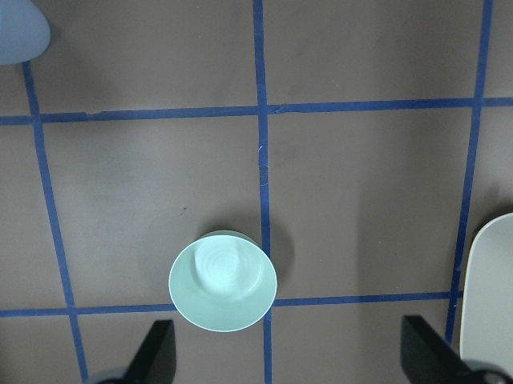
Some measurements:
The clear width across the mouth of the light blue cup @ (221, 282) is 11 centimetres.
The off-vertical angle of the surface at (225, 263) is 89°.
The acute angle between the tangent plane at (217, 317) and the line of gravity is 19°.
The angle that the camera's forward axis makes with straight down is 15°.
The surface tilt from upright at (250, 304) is 20°.
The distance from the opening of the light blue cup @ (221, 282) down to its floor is 4 centimetres.
